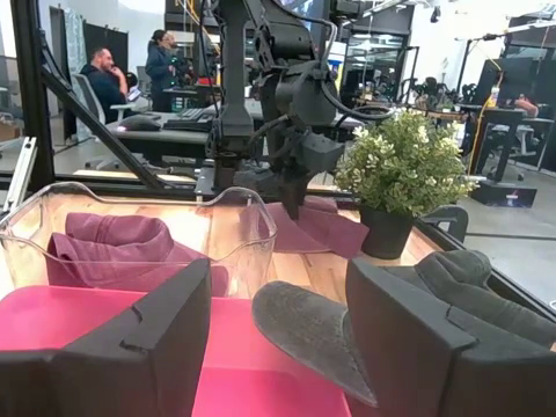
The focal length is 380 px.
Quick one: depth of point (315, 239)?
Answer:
In this image, the depth of point (315, 239) is roughly 569 millimeters.
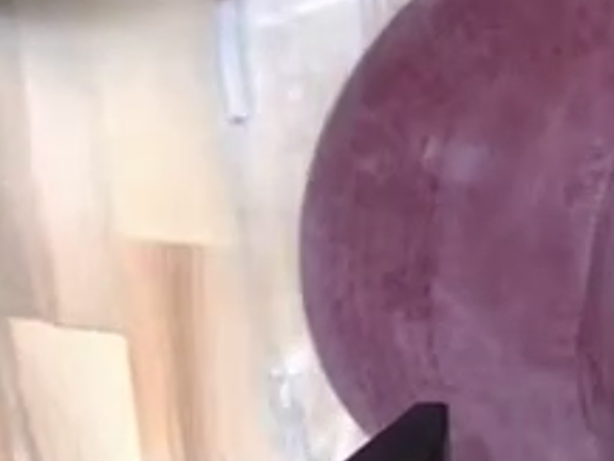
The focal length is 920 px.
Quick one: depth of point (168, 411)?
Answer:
In this image, the depth of point (168, 411) is roughly 249 millimeters.
